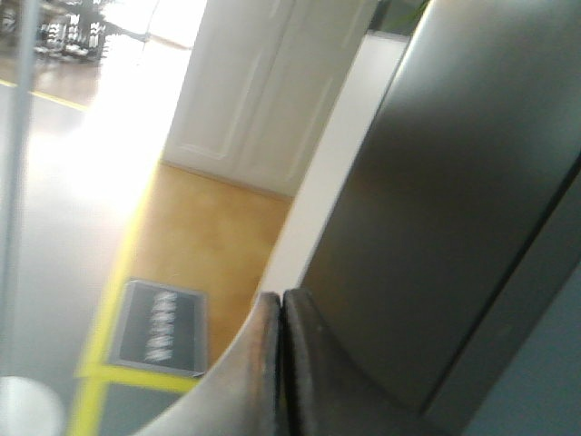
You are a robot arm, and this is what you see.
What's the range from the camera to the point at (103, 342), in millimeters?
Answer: About 1367 millimeters
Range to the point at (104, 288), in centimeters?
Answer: About 159.3 centimeters
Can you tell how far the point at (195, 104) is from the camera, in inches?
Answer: About 112.8 inches
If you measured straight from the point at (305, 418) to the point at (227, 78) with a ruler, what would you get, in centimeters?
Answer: About 289.4 centimeters
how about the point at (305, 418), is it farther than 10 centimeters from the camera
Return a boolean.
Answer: False
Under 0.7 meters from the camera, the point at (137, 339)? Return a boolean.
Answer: False
